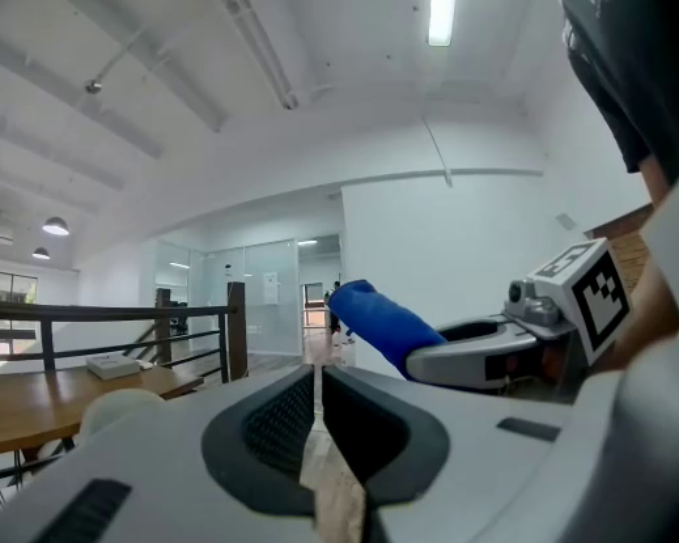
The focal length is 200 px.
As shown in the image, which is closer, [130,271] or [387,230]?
[387,230]

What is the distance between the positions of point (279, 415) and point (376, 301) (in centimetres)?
12.3

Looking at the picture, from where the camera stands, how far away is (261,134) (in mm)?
2096

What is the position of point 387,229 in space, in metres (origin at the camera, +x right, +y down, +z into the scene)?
(0.439, -0.375, 1.759)

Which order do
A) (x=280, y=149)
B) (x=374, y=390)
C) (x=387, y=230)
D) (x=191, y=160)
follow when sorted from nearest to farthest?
(x=374, y=390), (x=387, y=230), (x=280, y=149), (x=191, y=160)

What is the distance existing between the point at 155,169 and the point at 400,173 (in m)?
4.009

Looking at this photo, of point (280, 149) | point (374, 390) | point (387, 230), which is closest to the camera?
point (374, 390)

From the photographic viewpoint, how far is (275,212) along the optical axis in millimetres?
3773

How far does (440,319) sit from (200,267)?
4888 mm

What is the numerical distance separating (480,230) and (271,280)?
3597mm

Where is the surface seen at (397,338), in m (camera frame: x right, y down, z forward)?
(0.046, 0.053, 0.153)

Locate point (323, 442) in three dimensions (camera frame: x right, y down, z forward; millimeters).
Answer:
(-77, 1249, 1174)

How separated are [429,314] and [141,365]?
1.950 meters

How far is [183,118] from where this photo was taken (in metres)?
1.897

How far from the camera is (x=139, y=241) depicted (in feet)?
8.008

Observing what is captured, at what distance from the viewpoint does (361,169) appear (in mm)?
1804

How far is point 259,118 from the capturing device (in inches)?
84.57

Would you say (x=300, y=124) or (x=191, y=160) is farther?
(x=191, y=160)

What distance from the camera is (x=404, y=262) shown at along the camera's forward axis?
5.588 feet

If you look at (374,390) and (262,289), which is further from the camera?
(262,289)

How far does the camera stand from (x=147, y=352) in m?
1.759

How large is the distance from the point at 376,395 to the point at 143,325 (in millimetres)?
3227

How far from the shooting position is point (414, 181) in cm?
178.4
